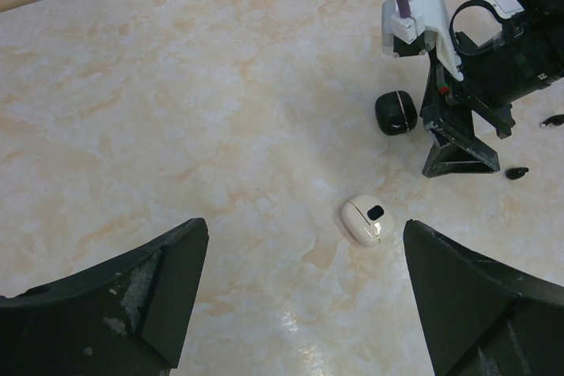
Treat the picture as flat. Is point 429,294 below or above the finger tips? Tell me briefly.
Point 429,294 appears below the finger tips in the picture.
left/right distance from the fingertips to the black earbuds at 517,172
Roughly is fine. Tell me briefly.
Something like 26 cm to the right.
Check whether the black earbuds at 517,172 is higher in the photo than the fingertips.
Yes.
